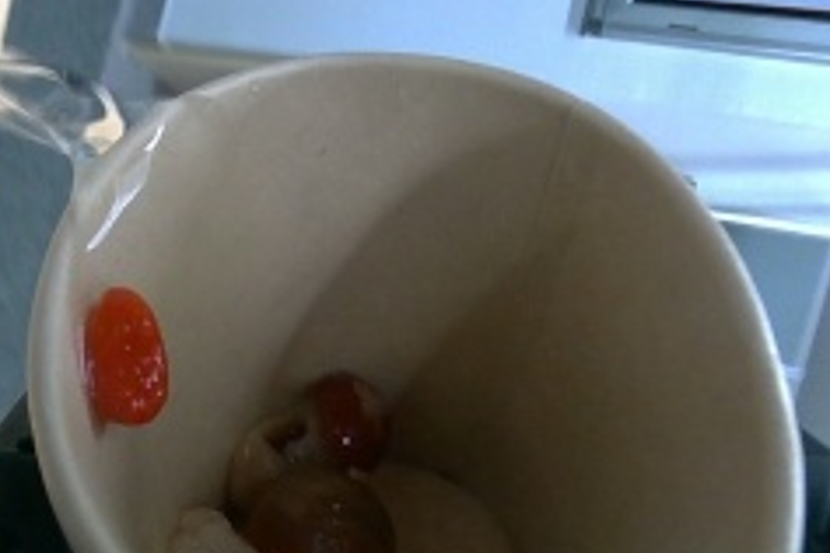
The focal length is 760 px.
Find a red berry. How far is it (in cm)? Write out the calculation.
Pixel: (127, 365)
Edge pixels: (126, 288), (126, 421)
Apparent size = 421 - 288 = 133 px
True size: about 1.5 cm
Distance = focal length * true size / apparent size = 760 * 1.5 / 133 = 8.6 cm
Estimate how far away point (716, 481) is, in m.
0.078
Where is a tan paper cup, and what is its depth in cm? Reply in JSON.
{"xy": [393, 218], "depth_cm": 11.8}
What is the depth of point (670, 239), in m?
0.086
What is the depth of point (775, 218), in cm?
177.9
